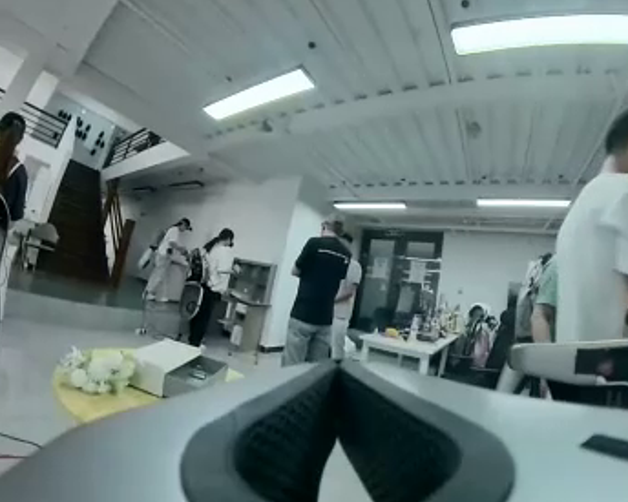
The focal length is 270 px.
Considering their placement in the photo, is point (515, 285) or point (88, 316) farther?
point (515, 285)

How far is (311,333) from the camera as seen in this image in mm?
2079

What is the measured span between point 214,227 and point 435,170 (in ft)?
13.190

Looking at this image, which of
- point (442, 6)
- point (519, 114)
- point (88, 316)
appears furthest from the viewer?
point (88, 316)

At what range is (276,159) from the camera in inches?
161.07

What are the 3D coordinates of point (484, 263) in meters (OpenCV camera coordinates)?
(3.018, 0.273, 4.372)

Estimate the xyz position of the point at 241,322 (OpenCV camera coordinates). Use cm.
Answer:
(-101.4, 100.9, 378.9)

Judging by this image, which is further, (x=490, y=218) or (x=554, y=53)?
(x=490, y=218)

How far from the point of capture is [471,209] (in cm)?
409.7

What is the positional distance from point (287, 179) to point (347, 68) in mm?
2598

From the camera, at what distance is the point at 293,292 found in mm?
4365

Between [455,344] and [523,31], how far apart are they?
315.1cm

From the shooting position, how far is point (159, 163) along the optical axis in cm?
453.5

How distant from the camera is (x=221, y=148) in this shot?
3595mm

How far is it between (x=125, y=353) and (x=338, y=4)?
7.198 ft

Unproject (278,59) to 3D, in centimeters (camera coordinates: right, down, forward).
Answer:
(-33.1, -166.6, 205.5)

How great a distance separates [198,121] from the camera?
10.919 feet

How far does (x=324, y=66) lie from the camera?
204.8 centimetres

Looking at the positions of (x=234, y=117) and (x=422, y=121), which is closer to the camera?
(x=422, y=121)

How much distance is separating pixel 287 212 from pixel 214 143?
152.7 centimetres

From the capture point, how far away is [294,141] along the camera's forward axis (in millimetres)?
3453

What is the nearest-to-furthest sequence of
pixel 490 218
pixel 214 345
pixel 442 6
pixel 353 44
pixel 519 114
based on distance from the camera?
1. pixel 442 6
2. pixel 353 44
3. pixel 519 114
4. pixel 214 345
5. pixel 490 218

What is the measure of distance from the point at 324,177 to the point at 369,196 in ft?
2.719
